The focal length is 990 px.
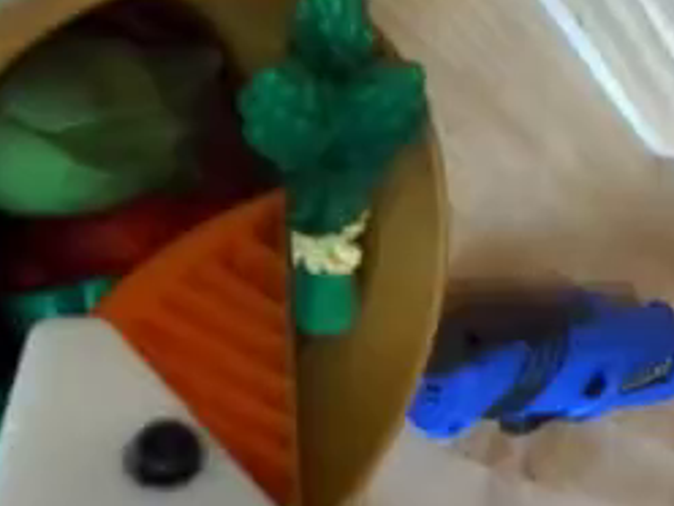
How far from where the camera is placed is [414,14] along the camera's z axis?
36.3cm

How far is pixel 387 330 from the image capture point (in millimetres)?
242

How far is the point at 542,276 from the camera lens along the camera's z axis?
1.497 feet

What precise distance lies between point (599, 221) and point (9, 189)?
14.16 inches

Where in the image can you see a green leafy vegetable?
[324,134]

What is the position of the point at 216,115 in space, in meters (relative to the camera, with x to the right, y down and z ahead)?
(-0.029, -0.032, 0.231)

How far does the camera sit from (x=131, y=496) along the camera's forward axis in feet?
0.364

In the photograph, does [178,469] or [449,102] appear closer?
[178,469]

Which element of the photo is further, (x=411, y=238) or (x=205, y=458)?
(x=411, y=238)

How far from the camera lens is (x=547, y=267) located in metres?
0.459

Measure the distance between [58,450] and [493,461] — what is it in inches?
14.26

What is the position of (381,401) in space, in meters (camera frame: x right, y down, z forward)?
(0.011, 0.036, 0.242)

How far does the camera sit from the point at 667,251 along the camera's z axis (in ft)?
1.767

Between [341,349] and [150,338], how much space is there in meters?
0.117

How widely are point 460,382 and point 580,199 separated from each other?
0.450 feet

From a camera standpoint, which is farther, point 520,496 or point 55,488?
point 520,496

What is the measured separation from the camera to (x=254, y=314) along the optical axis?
0.146m

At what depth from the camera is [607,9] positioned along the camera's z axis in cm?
38.9
